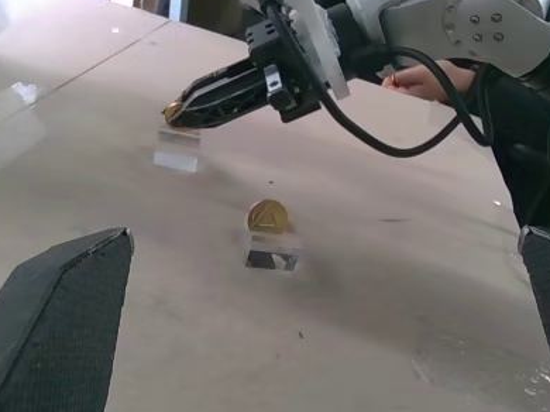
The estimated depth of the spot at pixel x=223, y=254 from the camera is 12.3 in.
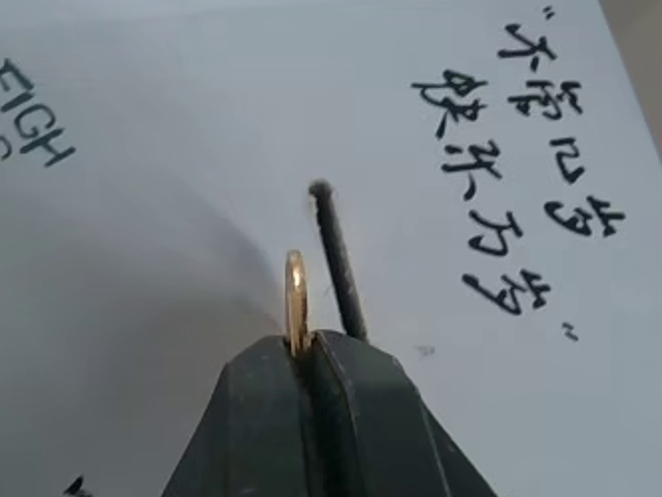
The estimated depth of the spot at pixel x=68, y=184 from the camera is 4.4 in.
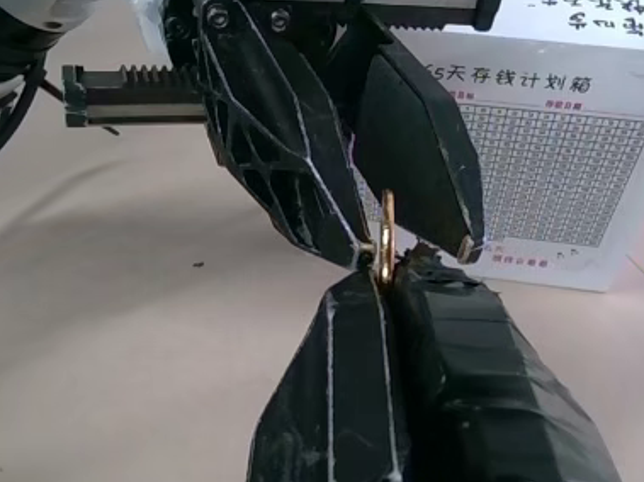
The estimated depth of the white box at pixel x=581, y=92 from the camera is 12.8 in.
